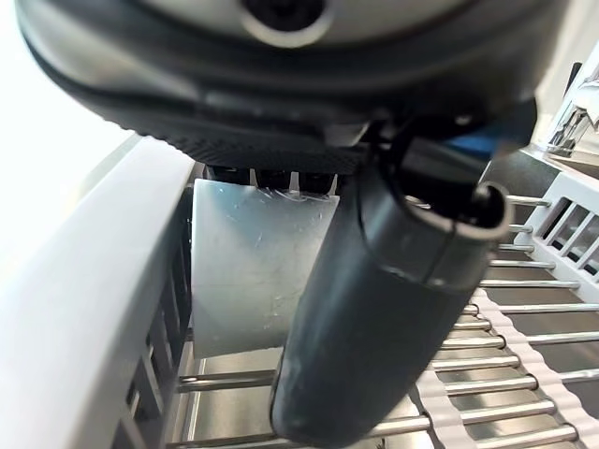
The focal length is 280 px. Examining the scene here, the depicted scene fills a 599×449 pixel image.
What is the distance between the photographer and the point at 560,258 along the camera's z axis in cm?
27.5

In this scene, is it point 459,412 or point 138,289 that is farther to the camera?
point 459,412

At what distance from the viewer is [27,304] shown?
0.249 ft

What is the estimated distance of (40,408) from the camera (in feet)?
0.20

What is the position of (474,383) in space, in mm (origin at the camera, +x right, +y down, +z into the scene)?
(84, 75, 146)

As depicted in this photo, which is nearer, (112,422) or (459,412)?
(112,422)

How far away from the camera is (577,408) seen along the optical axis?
0.15 metres

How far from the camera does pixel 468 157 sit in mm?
58

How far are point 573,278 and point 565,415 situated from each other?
17.5 centimetres

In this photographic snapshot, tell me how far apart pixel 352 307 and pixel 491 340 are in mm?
163

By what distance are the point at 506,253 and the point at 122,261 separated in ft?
1.14

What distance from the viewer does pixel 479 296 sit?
0.21 m

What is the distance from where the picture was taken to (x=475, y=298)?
20.4 cm

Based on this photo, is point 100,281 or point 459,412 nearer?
point 100,281

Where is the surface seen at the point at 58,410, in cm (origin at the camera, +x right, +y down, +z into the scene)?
(-5.5, 3.7, 6.1)

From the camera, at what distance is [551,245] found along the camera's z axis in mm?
292

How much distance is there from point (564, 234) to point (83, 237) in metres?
0.38

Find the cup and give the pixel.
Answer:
(241, 272)
